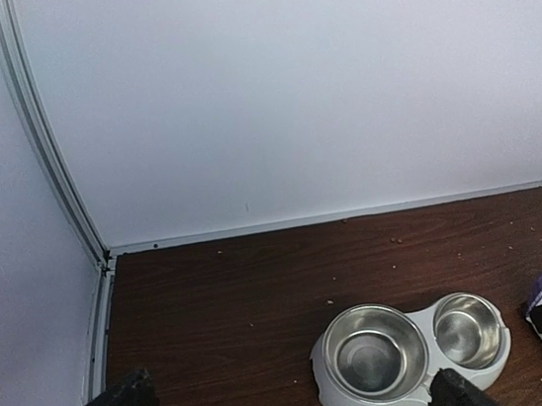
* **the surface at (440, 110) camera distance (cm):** 55
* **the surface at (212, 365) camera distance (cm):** 42
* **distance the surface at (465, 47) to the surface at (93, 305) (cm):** 81
